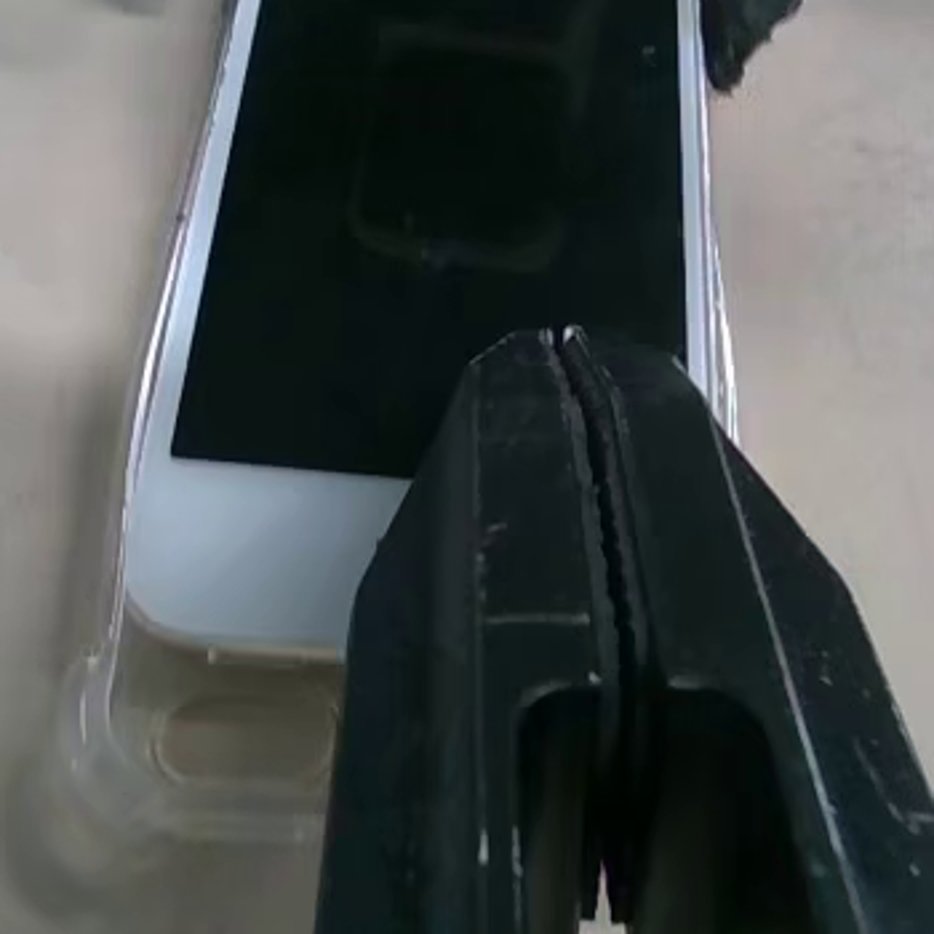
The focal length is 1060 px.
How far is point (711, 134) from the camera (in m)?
0.132
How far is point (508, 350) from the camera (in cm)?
9.2
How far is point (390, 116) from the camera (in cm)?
11.7
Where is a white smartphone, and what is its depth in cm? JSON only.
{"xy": [454, 156], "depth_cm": 11.5}
